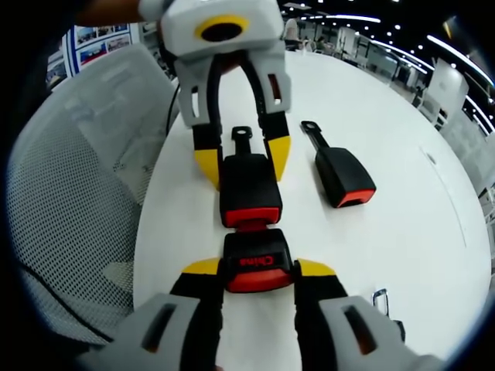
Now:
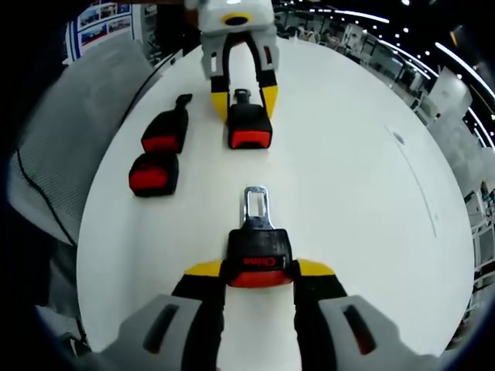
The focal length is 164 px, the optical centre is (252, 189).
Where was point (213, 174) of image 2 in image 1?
[325, 246]
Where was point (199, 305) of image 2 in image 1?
on the gripper
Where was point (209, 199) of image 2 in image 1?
hidden
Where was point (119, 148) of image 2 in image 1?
[162, 206]
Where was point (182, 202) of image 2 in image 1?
hidden
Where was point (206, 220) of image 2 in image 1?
hidden
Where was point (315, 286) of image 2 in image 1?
on the gripper
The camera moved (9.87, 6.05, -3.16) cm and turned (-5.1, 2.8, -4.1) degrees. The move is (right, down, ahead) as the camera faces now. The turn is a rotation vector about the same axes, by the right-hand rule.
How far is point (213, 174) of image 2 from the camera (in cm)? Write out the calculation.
Match in image 1: (325, 246)
Lens distortion: too large to triangulate
Depth ≈ 17.2 cm
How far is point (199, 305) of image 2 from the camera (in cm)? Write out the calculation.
Match in image 1: it moves with the camera, so can't triangulate
Depth ≈ 5.6 cm
